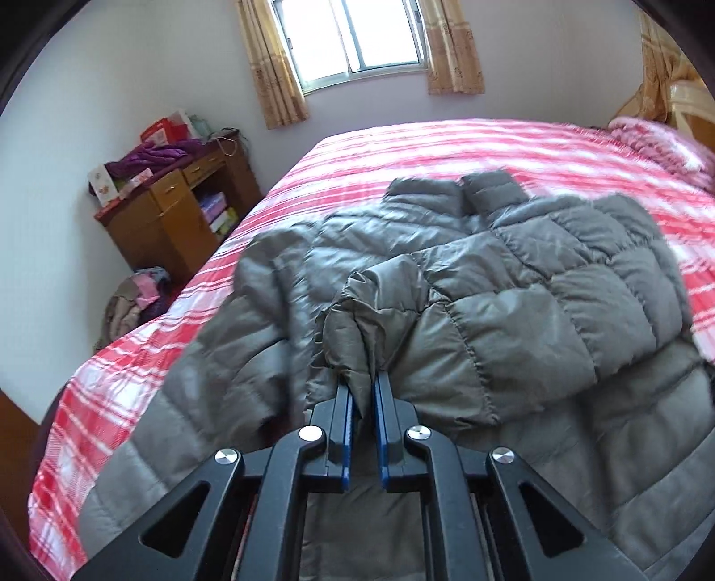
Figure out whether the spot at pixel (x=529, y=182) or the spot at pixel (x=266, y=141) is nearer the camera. the spot at pixel (x=529, y=182)
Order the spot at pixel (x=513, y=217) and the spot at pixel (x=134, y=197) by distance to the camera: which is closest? the spot at pixel (x=513, y=217)
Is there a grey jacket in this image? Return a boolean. true
